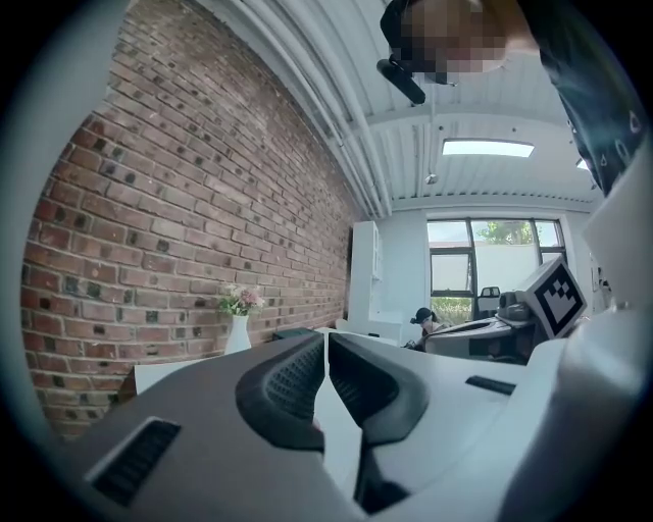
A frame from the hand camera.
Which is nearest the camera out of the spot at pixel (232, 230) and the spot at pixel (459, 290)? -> It's the spot at pixel (232, 230).
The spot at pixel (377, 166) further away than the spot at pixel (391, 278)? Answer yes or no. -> no
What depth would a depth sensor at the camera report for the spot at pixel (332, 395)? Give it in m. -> I'd estimate 0.40m.
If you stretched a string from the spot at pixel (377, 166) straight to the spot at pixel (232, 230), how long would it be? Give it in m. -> Somewhere around 1.86m.
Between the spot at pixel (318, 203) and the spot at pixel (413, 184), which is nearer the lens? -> The closer one is the spot at pixel (318, 203).
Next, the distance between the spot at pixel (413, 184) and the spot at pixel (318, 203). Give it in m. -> Straight line: 2.27m.
